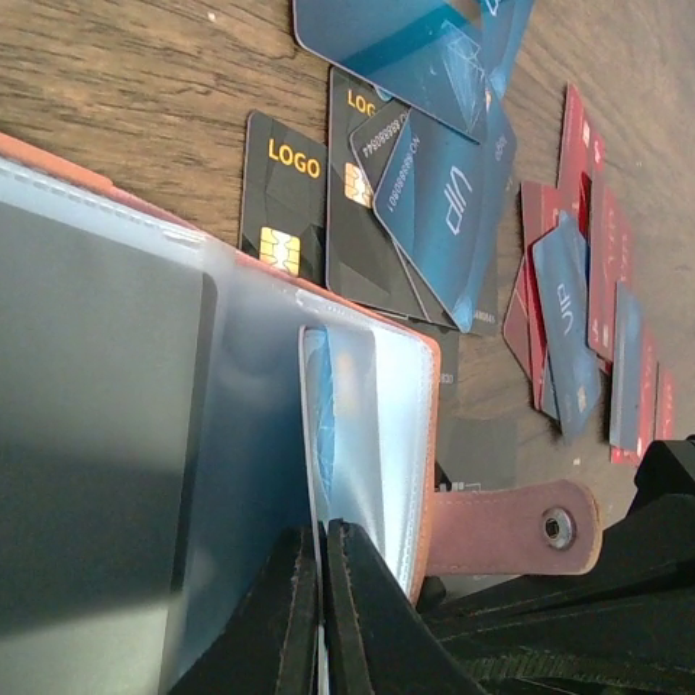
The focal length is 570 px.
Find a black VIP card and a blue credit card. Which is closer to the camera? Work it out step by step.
Black VIP card: at (285, 165), depth ≈ 11.7 cm
Blue credit card: at (417, 49), depth ≈ 15.2 cm
Compare the depths: 11.7 < 15.2
Closer to the camera: black VIP card
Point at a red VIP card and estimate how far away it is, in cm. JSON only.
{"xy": [665, 377], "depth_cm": 38.8}
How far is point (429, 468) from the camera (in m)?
0.14
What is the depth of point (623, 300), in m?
0.30
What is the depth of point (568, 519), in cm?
12.5
